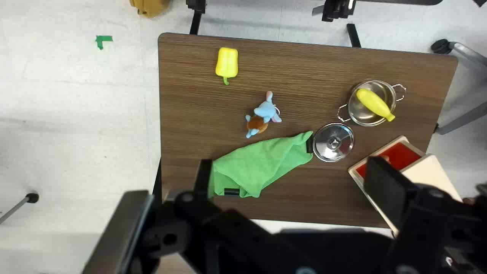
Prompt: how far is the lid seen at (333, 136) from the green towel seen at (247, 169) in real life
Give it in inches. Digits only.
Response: 8.6

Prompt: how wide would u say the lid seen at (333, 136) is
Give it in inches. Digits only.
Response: 3.8

